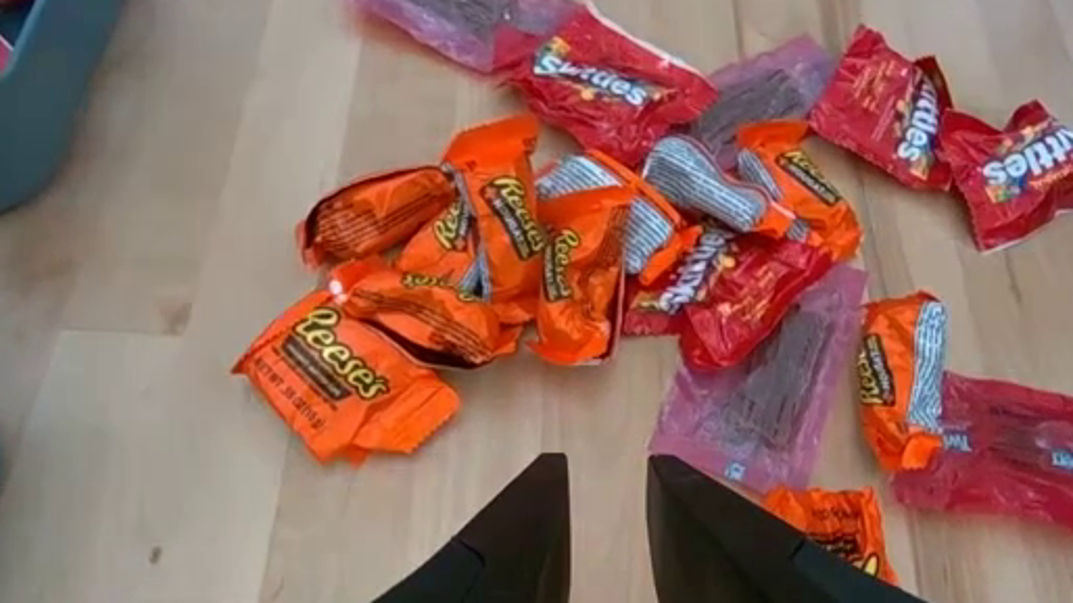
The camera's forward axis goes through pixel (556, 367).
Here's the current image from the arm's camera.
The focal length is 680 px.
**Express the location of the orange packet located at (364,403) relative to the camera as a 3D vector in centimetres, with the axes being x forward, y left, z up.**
(24.2, 6.9, -1.3)

